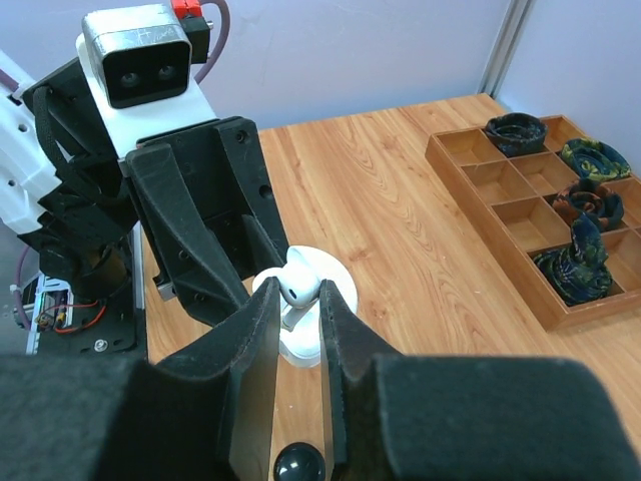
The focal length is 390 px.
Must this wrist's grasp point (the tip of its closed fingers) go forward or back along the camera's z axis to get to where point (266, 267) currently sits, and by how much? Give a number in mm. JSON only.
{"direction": "forward", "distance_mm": 70}

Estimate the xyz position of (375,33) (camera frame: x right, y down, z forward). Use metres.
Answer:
(0.101, -0.360, 0.682)

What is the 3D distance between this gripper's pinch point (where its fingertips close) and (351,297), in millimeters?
28

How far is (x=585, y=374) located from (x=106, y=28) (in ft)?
0.675

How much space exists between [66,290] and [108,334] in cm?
9.8

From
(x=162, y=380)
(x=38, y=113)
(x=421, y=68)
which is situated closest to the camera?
(x=162, y=380)

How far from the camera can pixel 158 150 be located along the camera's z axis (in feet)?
0.625

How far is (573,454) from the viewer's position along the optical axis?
2.9 cm

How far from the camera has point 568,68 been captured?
2.183 feet

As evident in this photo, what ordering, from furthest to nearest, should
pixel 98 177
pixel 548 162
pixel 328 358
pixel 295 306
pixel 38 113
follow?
pixel 548 162, pixel 98 177, pixel 38 113, pixel 295 306, pixel 328 358

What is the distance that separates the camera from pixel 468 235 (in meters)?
0.566

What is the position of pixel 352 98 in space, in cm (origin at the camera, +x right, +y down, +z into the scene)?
(6.8, -27.4, 76.7)

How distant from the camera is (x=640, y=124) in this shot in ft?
1.893

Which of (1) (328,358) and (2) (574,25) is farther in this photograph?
(2) (574,25)

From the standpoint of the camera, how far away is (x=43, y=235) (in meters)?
0.364

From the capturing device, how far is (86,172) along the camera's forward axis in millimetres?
285

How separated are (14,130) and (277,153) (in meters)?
0.431

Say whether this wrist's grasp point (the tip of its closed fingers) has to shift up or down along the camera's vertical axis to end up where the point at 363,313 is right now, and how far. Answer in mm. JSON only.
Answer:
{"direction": "down", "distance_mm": 73}

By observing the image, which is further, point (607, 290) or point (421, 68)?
point (421, 68)

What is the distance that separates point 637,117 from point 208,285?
0.682 m

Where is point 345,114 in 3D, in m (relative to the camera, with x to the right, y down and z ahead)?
(0.056, -0.250, 0.789)

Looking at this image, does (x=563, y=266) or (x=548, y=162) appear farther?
(x=548, y=162)

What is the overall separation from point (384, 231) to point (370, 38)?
14.38 inches

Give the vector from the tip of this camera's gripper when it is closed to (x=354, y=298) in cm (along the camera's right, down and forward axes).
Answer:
(2.2, 0.6, 1.9)

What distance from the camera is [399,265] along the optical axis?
0.529 metres

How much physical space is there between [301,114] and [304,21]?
17.1 cm

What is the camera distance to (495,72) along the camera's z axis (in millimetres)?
806
